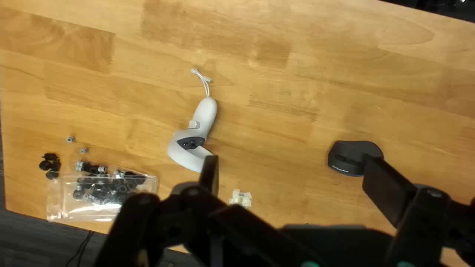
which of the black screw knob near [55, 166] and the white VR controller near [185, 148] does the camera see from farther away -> The black screw knob.
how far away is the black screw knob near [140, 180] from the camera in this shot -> About 23.0 in.
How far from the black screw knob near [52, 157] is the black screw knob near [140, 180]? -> About 7.9 in.
